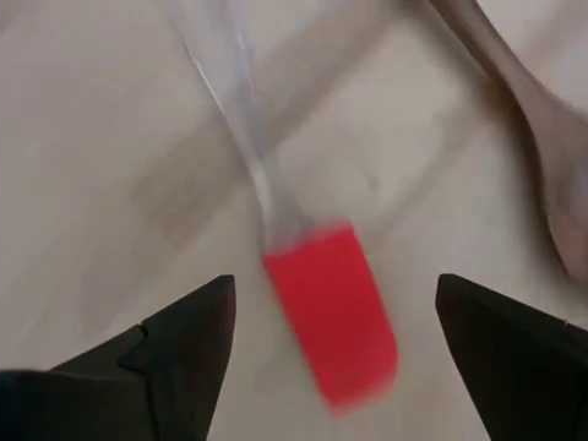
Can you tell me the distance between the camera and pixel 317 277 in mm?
137

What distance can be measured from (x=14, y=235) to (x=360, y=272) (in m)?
0.12

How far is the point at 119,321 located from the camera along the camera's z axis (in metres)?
0.14

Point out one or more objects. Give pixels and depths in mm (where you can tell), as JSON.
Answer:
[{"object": "small red spatula", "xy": [332, 311], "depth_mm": 137}, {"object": "clear handle", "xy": [228, 86]}]

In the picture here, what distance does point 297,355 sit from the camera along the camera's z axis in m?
0.14

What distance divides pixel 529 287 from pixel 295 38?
127 millimetres

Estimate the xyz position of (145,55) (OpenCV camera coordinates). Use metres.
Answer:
(-0.052, -0.058, 0.139)

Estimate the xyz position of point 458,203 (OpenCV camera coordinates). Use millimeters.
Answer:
(61, -6, 147)

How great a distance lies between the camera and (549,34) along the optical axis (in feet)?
0.50

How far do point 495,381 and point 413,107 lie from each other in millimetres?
101

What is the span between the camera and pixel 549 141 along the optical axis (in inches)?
5.59

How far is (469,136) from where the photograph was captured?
0.486ft

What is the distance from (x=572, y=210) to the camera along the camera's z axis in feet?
0.45

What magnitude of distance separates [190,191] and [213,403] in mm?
74

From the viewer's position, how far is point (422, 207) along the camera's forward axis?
0.15 meters
